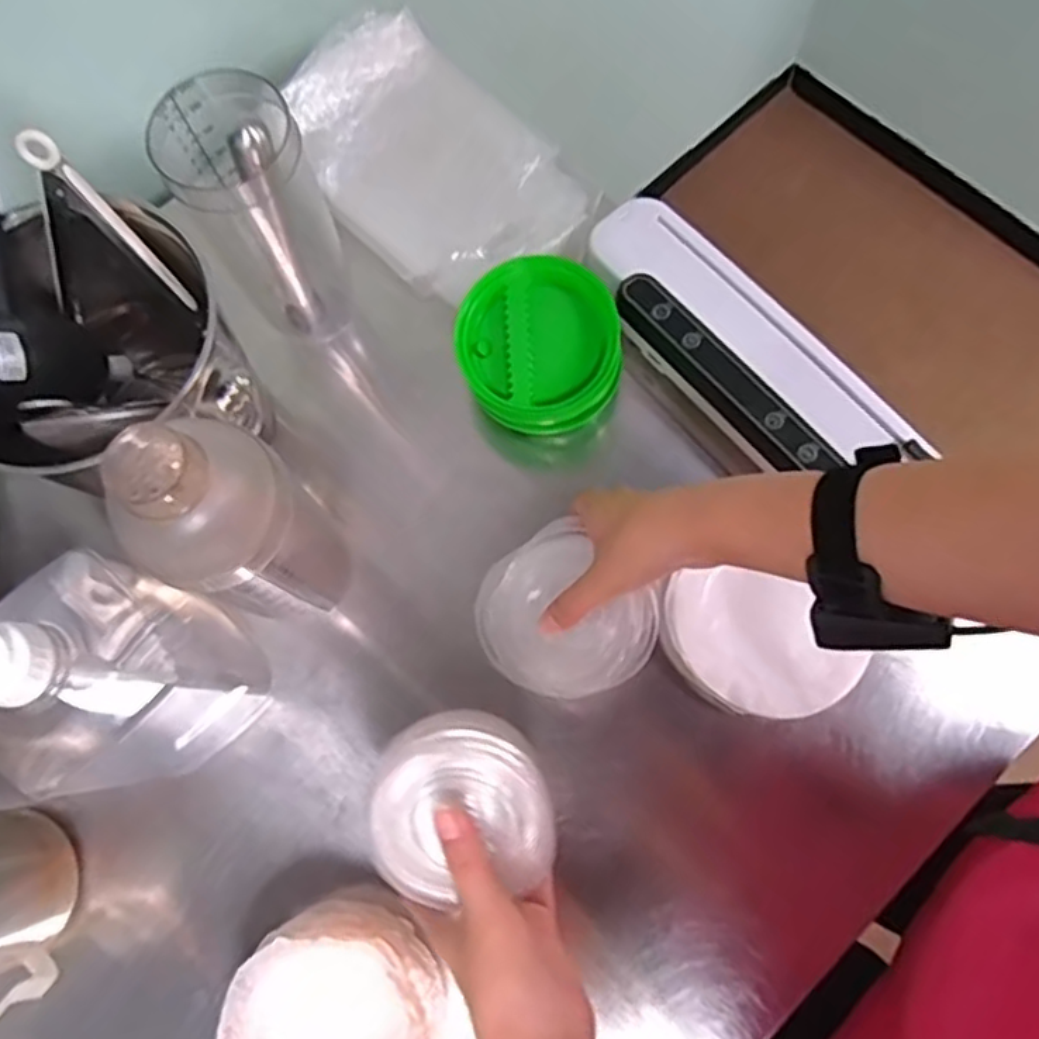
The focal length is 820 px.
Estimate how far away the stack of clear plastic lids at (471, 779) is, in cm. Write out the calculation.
Edge pixels: (453, 711), (453, 907)
Physical size: about 10.7 cm
Size in the image = 907 - 711 = 196 px
Distance from the camera = focal length * physical size / size in the image = 820 * 10.7 / 196 = 44.8 cm
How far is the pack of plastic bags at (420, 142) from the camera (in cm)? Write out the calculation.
Edge pixels: (336, 29), (579, 258)
Physical size: about 27.8 cm
Size in the image = sqrt((579 - 336)^2 + (258 - 29)^2) = 334 px
Distance from the camera = focal length * physical size / size in the image = 820 * 27.8 / 334 = 68.3 cm
